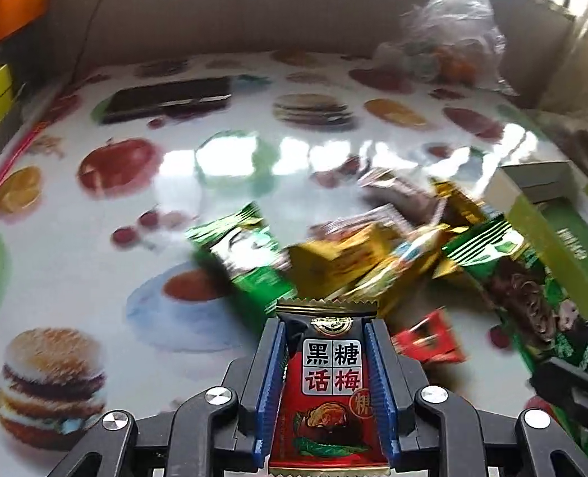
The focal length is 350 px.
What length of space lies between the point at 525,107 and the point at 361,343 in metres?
0.832

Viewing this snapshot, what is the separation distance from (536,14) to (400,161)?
2.027ft

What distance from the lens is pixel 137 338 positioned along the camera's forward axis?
19.1 cm

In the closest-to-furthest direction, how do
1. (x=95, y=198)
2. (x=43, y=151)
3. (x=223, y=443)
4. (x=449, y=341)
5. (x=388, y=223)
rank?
(x=223, y=443) < (x=449, y=341) < (x=388, y=223) < (x=95, y=198) < (x=43, y=151)

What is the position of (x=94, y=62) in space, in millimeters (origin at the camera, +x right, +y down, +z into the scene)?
(-356, -306, 474)

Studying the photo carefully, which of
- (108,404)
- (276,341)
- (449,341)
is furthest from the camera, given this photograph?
(449,341)

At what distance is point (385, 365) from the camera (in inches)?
3.53

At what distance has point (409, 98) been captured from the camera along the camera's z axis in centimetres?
43.2

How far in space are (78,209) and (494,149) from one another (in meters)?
0.454

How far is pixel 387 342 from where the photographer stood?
0.333 feet

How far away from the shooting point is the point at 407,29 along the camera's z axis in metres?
0.449

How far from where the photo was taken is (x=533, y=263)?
0.132 metres

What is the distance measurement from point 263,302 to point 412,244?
10.4 centimetres

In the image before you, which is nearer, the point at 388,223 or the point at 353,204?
the point at 388,223

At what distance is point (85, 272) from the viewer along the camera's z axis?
8.61 inches

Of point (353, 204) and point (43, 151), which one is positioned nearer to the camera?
point (353, 204)

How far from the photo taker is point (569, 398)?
8.9 cm

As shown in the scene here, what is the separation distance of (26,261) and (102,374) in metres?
0.129

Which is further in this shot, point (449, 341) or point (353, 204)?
point (353, 204)

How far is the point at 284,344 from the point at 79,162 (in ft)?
1.030

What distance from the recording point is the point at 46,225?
245 mm

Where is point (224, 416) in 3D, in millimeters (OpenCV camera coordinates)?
(-17, 43, 74)

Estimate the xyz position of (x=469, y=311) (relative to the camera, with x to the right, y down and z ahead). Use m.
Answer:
(0.121, 0.051, 0.213)
